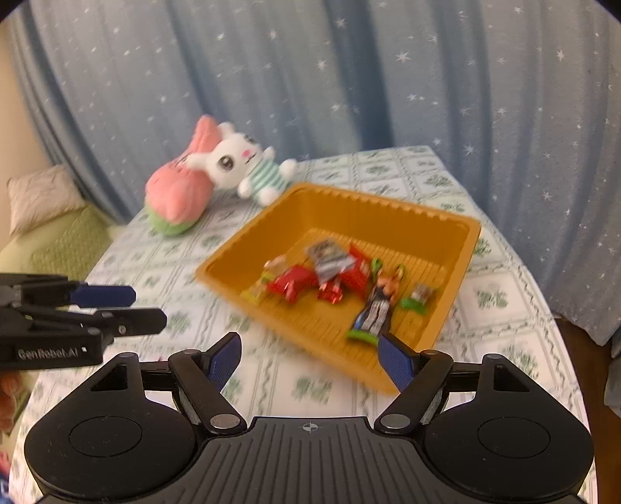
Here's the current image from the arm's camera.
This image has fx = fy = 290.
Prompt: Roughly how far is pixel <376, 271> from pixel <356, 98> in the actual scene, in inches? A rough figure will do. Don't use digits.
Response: Nineteen inches.

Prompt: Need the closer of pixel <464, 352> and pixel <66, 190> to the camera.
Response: Pixel <464, 352>.

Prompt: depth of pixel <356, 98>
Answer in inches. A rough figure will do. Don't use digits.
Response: Twenty-three inches.

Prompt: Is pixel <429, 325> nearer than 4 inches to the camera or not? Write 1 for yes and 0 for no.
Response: 0

